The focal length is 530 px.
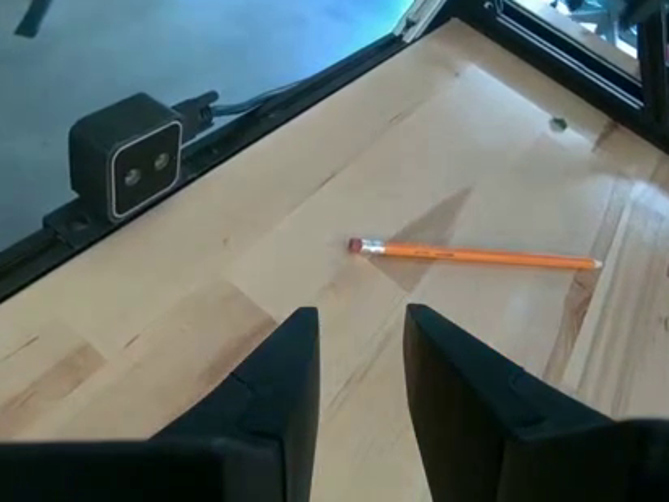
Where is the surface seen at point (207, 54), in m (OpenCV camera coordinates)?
(-0.409, -0.629, 1.657)

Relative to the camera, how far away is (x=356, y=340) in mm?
267

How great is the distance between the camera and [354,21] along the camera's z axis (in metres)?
2.085

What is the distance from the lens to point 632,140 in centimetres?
50.6

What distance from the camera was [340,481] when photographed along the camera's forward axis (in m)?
0.222

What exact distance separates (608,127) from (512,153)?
14.9cm

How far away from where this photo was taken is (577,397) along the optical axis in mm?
294

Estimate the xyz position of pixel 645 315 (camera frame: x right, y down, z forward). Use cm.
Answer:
(20.3, 4.2, 35.6)

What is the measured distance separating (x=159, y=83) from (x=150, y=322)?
1.433m

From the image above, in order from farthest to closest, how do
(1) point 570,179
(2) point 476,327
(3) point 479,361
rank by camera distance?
(1) point 570,179 > (2) point 476,327 > (3) point 479,361

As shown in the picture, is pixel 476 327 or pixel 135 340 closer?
pixel 135 340

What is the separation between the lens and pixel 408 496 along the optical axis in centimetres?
22.8

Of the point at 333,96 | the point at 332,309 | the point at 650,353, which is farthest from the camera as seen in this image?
the point at 333,96

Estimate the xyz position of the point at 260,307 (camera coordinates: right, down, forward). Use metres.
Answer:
(-0.036, 0.028, 0.258)

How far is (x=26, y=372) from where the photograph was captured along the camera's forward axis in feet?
0.668

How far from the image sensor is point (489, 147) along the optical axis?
0.416 metres

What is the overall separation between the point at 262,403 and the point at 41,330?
0.187m

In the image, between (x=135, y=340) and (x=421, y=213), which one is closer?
(x=135, y=340)

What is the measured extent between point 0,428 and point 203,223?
0.130 metres

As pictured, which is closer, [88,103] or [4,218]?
[4,218]

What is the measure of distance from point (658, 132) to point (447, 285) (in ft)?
1.101

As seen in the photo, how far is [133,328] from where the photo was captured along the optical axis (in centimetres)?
23.0

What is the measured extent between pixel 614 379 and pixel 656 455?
312mm
